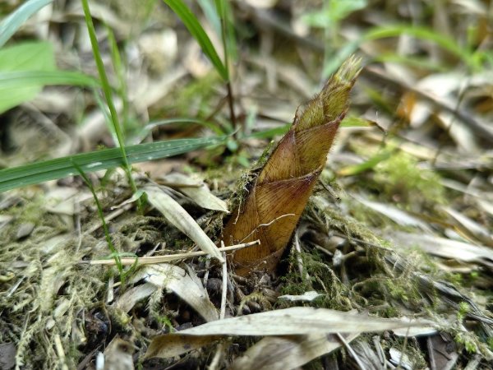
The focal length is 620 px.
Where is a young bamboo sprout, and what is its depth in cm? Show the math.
Location: (290, 177)
Endpoints: (237, 272), (352, 57)
Apparent span = √((352 − 237)² + (272 − 57)²) = 244 px
Actual span ≈ 9.4 cm
Depth = focal length × actual span / apparent span = 620 × 9.4 / 244 = 23.9 cm
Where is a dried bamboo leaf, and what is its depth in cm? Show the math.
Location: (298, 324)
Endpoints: (180, 331), (429, 321)
Apparent span = √((429 − 180)² + (331 − 321)²) = 249 px
Actual span ≈ 9.1 cm
Depth = focal length × actual span / apparent span = 620 × 9.1 / 249 = 22.7 cm
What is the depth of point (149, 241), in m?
0.271
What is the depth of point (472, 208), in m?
0.334
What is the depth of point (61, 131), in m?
0.349
